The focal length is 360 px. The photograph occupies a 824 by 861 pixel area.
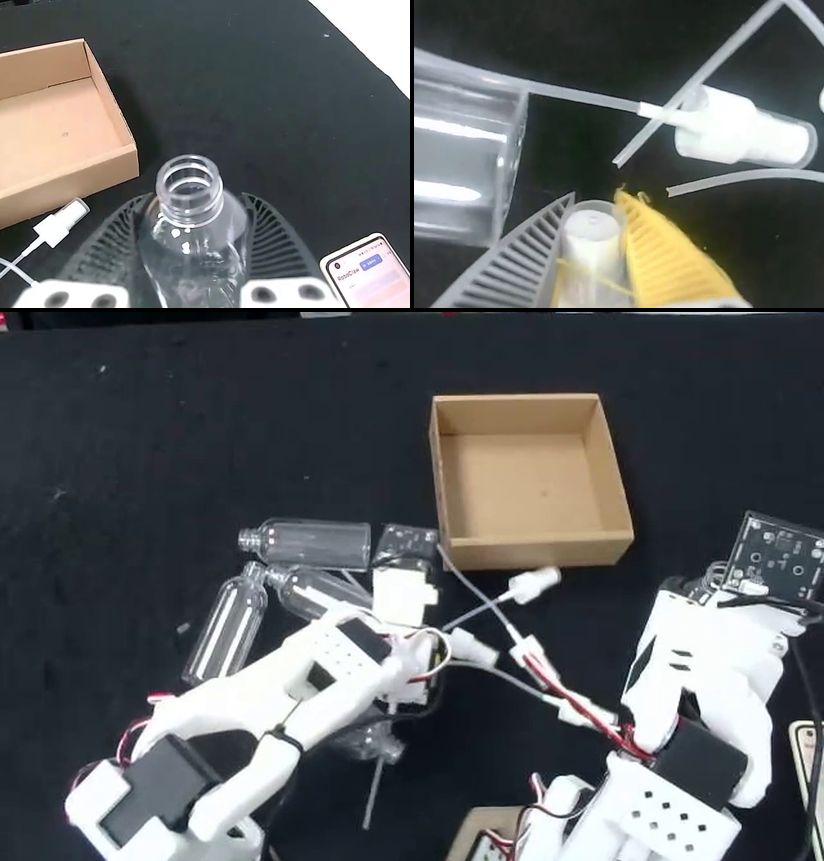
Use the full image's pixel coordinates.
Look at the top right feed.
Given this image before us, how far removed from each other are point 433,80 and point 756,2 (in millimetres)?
117

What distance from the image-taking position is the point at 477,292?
0.273 feet

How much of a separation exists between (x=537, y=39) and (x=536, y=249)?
0.069 meters

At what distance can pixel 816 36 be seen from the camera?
5.49 inches

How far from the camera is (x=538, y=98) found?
0.406ft

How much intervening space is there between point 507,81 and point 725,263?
0.110m

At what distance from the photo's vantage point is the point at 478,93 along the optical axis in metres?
0.119

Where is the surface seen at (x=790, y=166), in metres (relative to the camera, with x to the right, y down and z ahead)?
(0.067, 0.005, 0.140)

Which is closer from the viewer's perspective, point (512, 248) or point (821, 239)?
point (512, 248)

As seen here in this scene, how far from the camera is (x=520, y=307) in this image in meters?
0.081

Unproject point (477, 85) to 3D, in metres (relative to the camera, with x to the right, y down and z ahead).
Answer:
(-0.047, -0.023, 0.119)

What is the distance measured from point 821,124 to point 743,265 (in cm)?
6.6

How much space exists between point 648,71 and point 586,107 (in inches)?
1.03

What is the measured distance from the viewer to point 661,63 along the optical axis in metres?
0.130

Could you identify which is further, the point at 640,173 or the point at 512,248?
the point at 640,173

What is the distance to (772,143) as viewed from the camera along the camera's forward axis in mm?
127

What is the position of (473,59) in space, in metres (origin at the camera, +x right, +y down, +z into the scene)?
(-0.048, -0.031, 0.118)

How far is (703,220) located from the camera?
141mm

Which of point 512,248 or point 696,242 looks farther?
point 696,242

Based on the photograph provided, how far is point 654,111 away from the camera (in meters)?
0.132
